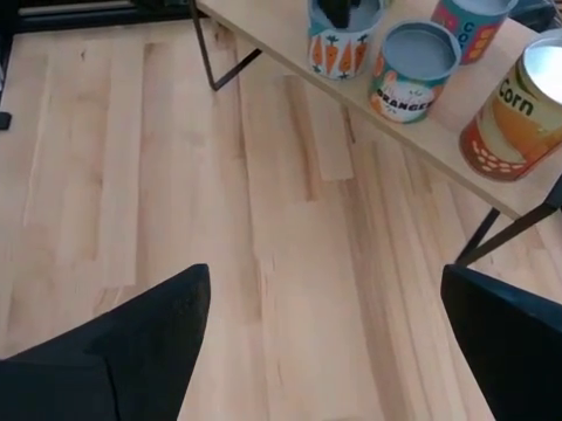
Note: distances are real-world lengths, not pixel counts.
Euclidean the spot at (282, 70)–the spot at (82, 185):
313 millimetres
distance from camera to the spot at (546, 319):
70 millimetres
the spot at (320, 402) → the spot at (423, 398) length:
108 millimetres
